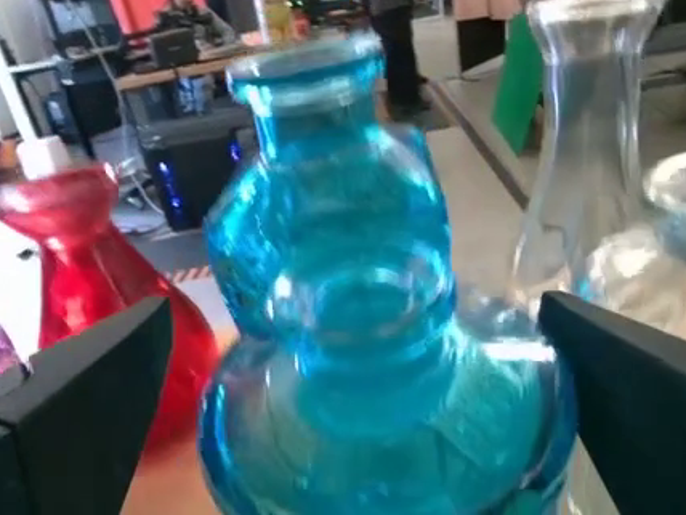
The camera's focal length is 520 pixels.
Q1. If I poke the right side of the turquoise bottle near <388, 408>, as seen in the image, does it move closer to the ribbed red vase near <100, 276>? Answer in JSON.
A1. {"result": "yes"}

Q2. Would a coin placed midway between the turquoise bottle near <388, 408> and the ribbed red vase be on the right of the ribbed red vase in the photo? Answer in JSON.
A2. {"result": "yes"}

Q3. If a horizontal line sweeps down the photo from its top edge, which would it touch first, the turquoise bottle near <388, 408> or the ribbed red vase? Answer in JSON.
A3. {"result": "the ribbed red vase"}

